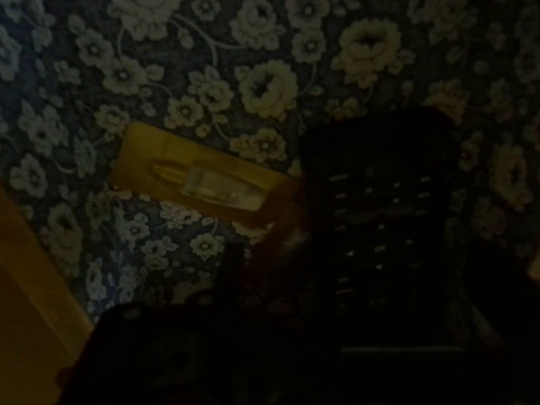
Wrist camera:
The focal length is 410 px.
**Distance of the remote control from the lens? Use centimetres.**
I'd say 15.9 centimetres.

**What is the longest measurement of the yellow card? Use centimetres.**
close to 6.9 centimetres

